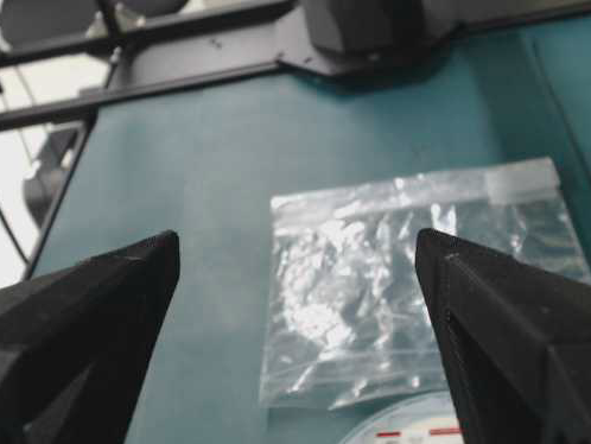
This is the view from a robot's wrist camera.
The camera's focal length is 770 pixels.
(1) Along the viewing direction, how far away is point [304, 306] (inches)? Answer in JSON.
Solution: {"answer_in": 21.2}
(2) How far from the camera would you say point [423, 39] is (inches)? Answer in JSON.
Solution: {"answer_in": 29.6}
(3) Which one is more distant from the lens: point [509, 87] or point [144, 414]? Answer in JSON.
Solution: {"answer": "point [509, 87]"}
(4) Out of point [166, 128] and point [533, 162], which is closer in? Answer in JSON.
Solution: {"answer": "point [533, 162]"}
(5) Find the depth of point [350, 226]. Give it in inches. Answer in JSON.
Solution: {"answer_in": 23.3}
